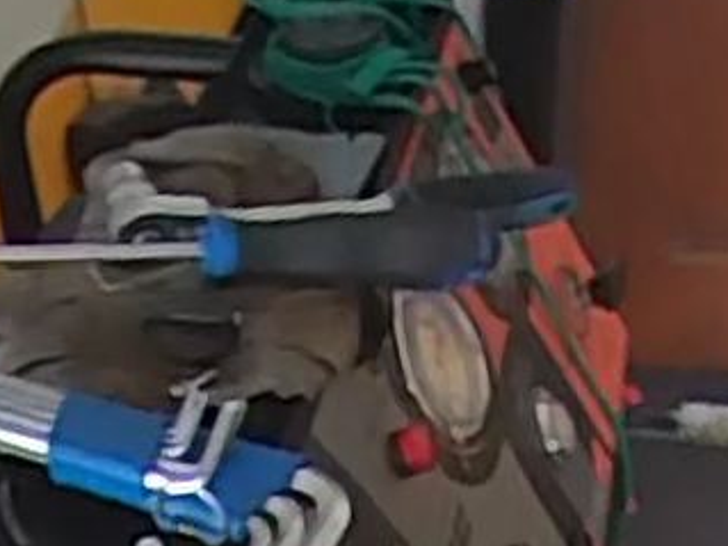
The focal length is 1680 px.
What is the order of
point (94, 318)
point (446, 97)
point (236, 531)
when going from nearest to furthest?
point (236, 531), point (94, 318), point (446, 97)

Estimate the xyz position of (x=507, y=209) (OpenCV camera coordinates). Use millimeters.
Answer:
(55, -25, 644)

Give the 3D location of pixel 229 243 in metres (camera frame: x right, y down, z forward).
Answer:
(-0.048, -0.011, 0.600)

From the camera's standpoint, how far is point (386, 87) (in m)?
0.739

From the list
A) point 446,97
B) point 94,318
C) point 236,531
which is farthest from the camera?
point 446,97

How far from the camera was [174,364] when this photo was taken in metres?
0.573

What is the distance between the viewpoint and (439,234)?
0.618 metres

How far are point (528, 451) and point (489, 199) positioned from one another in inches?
6.06

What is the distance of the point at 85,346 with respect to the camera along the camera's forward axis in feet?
1.927

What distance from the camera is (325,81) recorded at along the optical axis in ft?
2.407

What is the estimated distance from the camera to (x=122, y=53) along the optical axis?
82.8cm

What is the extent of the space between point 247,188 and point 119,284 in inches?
2.79

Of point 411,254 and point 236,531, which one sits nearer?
point 236,531

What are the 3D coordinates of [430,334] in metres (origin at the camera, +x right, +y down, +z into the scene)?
(0.028, 0.026, 0.701)

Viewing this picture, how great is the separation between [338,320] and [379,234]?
42mm

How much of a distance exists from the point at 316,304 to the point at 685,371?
52.79 inches

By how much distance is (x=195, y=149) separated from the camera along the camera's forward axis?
65.0cm

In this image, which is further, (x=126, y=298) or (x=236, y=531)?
(x=126, y=298)

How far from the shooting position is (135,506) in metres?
0.516

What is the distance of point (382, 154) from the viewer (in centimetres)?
70.8

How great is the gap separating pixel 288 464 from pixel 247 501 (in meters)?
0.017

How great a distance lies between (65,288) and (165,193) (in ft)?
0.178
